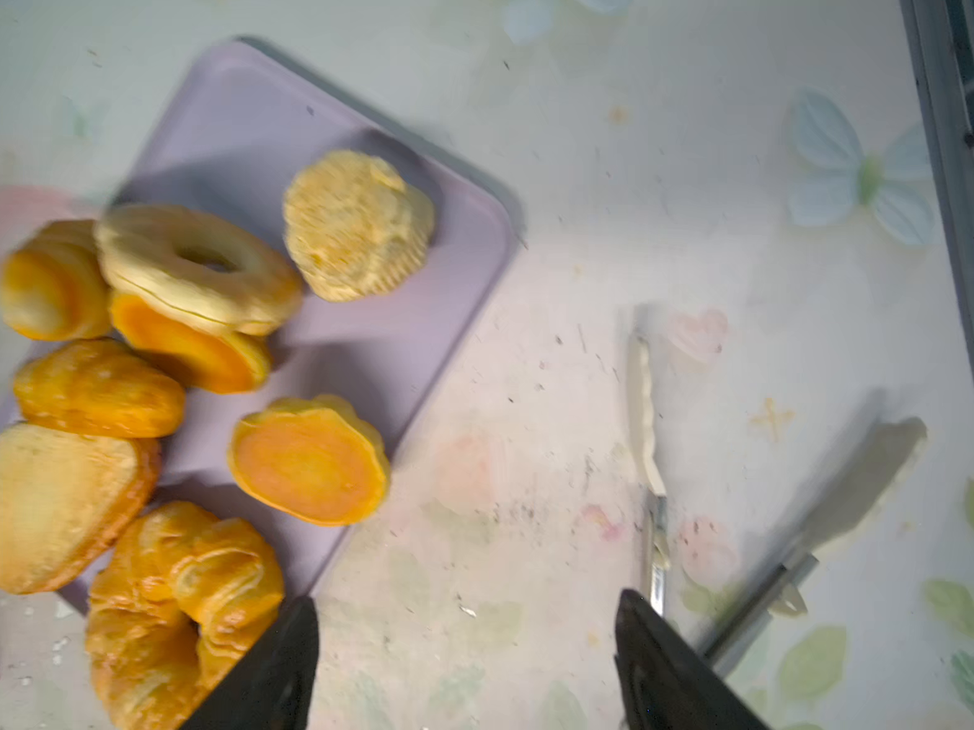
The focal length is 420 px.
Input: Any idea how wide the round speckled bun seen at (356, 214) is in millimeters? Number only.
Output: 79
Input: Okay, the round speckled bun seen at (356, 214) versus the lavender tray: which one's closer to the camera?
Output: round speckled bun
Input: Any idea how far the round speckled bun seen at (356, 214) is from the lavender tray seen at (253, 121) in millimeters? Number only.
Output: 143
